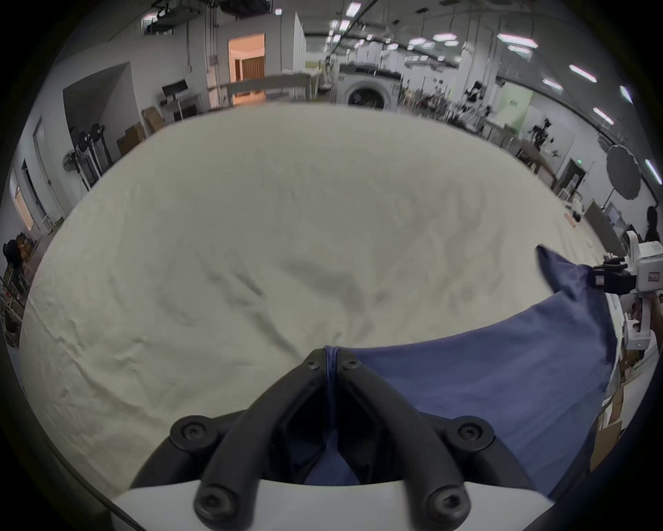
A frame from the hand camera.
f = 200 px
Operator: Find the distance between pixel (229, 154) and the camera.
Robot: 29.9 cm.
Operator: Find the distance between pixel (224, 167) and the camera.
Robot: 26.3 cm.
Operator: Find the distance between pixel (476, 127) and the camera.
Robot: 305.5 cm.
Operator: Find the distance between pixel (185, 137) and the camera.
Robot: 45.4 cm.
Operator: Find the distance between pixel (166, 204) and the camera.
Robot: 20.8 cm.
